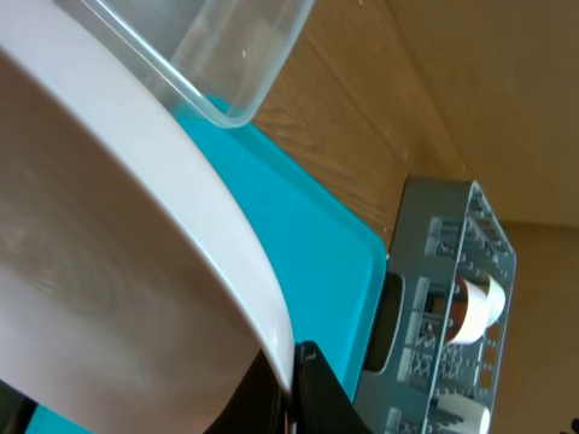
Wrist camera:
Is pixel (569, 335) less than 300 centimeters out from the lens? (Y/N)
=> Y
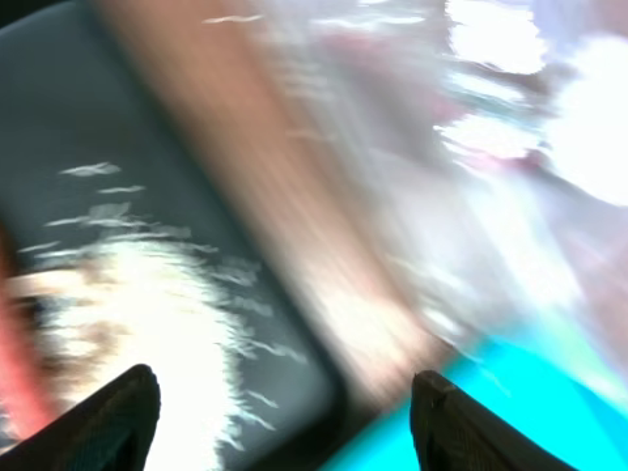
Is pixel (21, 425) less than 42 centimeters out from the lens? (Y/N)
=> Y
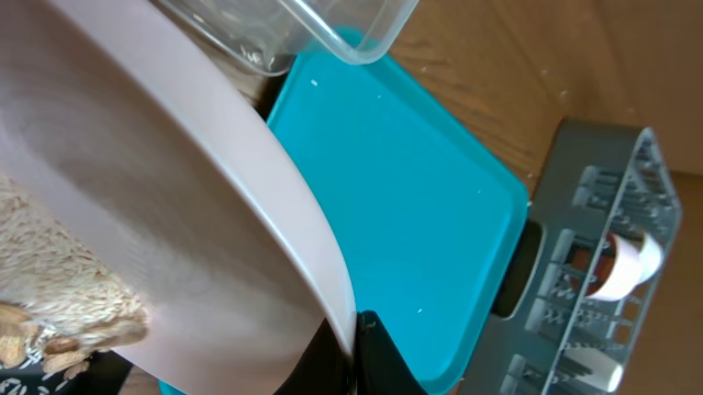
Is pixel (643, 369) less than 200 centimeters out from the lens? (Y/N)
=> Y
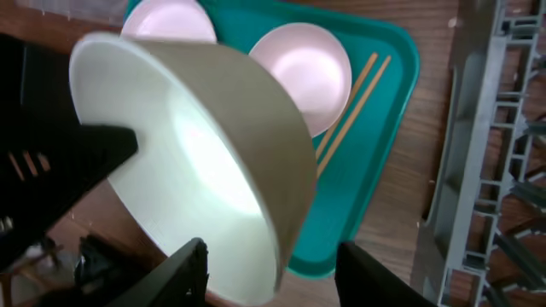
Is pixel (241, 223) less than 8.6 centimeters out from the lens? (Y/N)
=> N
